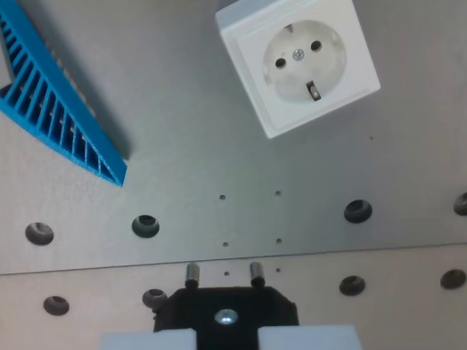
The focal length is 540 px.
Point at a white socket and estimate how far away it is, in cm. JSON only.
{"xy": [294, 39], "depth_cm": 26.8}
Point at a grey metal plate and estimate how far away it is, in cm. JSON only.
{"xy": [137, 42], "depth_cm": 30.2}
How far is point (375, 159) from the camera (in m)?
0.340
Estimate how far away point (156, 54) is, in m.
0.305
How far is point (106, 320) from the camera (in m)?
0.394
